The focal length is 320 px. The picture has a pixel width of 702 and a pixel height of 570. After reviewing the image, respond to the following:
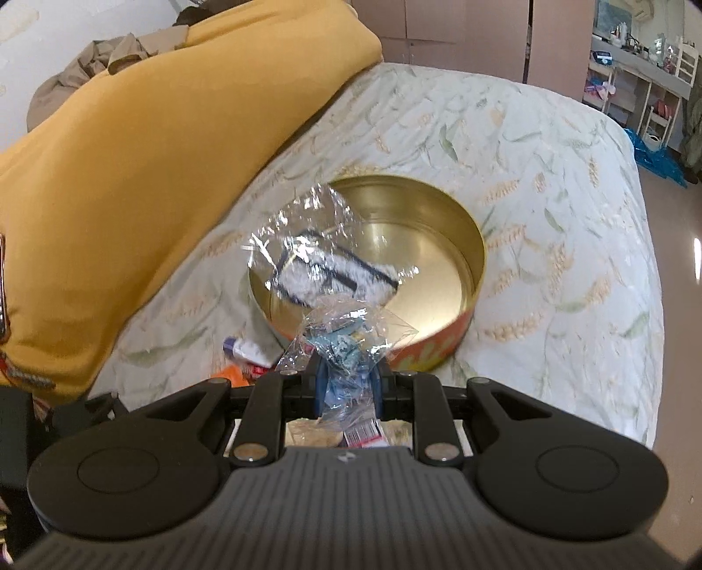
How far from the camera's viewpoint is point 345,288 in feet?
1.27

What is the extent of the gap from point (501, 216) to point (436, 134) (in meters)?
0.27

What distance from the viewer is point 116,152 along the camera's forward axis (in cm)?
35.1

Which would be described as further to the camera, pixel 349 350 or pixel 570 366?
pixel 570 366

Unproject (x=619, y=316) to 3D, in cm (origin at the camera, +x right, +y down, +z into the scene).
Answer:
(36.0, 5.0, 31.9)

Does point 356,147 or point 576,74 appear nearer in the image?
point 356,147

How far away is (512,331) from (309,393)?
32.4 centimetres

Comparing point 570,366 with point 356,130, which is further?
point 356,130

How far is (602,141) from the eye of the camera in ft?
1.83

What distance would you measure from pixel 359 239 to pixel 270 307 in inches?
5.90

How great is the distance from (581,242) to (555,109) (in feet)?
1.65

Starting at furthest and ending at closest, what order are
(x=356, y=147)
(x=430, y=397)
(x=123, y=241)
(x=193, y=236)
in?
(x=356, y=147) > (x=193, y=236) > (x=123, y=241) > (x=430, y=397)

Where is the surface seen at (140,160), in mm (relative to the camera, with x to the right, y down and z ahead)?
(-298, -171, 382)

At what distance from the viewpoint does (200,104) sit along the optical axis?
44.8 cm

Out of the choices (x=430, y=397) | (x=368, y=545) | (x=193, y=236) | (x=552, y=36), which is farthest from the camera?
(x=552, y=36)

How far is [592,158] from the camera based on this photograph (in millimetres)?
521

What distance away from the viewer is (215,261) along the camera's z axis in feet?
1.56

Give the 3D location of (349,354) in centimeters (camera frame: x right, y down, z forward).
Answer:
(0.1, 2.9, 12.4)

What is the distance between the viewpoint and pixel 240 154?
1.781ft

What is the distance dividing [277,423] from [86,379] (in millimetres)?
459

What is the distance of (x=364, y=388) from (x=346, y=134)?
2.082 ft

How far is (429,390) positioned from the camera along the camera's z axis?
0.09m

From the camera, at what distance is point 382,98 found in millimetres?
748
